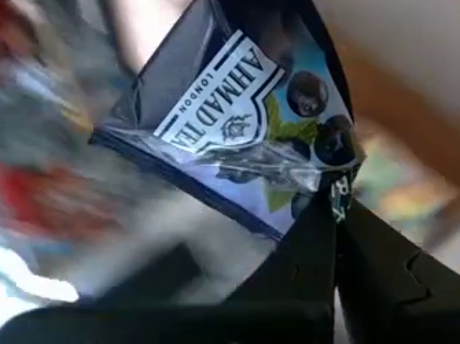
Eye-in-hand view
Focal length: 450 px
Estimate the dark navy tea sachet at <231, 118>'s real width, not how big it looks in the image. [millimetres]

54 mm

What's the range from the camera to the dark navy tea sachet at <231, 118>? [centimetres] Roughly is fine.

10 cm

